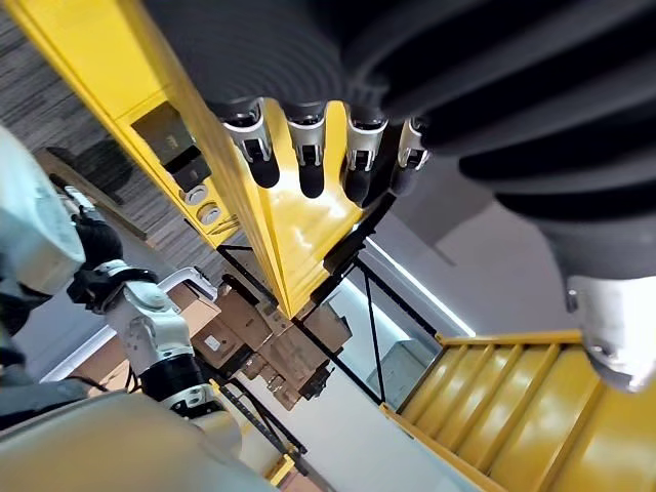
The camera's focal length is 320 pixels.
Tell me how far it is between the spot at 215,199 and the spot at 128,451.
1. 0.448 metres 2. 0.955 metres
2
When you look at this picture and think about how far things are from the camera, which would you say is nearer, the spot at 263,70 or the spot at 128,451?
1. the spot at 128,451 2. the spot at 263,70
2
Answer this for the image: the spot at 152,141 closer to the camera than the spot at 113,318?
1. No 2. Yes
1
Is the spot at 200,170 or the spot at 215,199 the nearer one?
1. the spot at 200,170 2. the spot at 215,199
1
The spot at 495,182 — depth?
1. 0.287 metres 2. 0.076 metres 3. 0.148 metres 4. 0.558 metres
2
